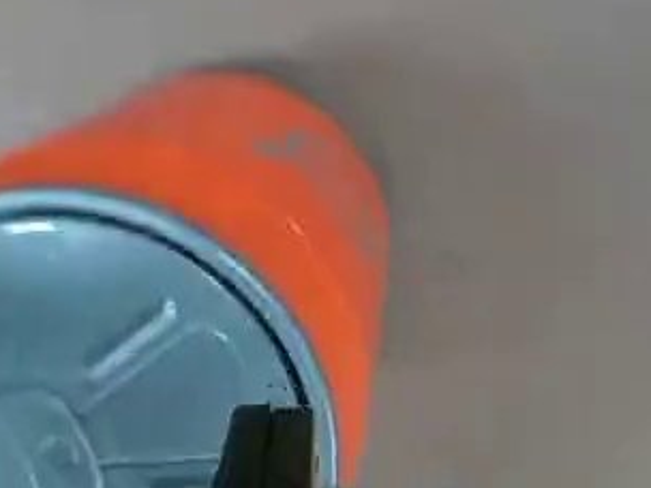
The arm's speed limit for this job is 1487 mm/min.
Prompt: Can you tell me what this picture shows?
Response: A blurry close-up of an orange cylindrical container with a shiny bluish-grey round end, resting on a plain greyish surface with a dark gripper tip at the bottom edge.

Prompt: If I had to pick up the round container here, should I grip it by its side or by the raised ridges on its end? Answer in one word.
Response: Side

Prompt: I'd like the distance from the camera to the lid at pixel 54,373. Report lengths in centimeters. No need to be exact.
Response: 25 cm

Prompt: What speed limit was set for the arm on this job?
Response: 1487 mm/min

